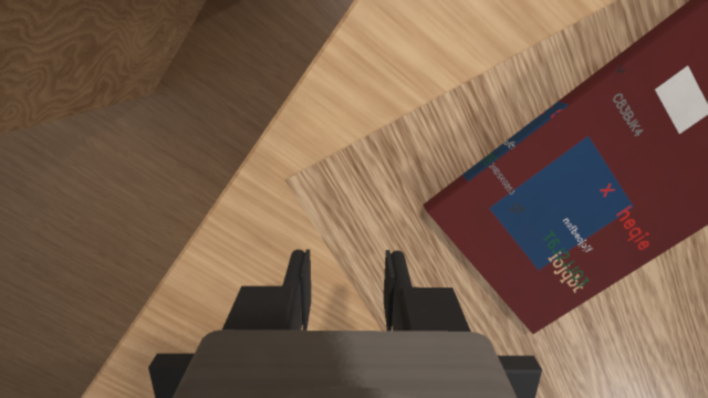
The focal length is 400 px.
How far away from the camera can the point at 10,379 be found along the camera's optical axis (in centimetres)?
142.9

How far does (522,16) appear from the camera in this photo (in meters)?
0.209

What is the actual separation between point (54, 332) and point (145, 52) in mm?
1078

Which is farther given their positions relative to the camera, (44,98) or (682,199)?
(44,98)

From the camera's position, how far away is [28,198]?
1.180 metres

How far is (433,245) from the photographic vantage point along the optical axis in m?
0.257

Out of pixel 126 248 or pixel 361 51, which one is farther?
pixel 126 248

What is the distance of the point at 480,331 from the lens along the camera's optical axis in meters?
0.283

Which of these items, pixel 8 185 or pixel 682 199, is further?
pixel 8 185

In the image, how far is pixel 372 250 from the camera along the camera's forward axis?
25.7 centimetres

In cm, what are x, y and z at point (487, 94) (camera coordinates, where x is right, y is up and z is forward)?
(7.5, 5.9, 22.3)

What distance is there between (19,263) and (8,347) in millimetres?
361

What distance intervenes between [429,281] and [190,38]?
3.337 ft

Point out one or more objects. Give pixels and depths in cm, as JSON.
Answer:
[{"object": "book", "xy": [592, 178], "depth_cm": 23.1}]

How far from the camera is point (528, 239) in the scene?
244mm

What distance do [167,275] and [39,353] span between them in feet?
5.158

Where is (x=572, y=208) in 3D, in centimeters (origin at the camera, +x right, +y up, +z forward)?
(13.1, -0.6, 23.7)

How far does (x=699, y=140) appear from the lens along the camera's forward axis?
22.4cm
